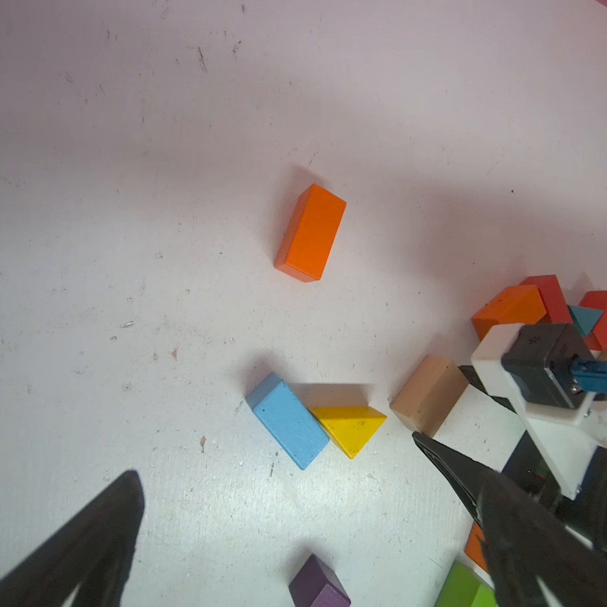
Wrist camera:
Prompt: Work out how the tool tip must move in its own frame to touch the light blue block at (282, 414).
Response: Left 1.6 centimeters, down 8.3 centimeters, forward 11.1 centimeters.

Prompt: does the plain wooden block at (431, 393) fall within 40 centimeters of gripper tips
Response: Yes.

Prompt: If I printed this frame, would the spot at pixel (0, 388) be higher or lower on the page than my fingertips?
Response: Higher.

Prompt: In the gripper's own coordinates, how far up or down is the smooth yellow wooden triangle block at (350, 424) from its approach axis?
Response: Down 10.2 centimeters.

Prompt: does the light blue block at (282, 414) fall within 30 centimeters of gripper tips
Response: Yes.

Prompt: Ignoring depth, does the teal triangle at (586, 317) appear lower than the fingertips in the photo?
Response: No.

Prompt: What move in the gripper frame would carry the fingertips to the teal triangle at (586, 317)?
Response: Right 28.3 centimeters, down 8.3 centimeters, forward 23.6 centimeters.

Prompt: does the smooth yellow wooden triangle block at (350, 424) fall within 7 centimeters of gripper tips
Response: No.

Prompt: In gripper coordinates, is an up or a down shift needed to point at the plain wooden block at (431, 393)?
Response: Down.

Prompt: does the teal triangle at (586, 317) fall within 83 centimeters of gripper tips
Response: Yes.

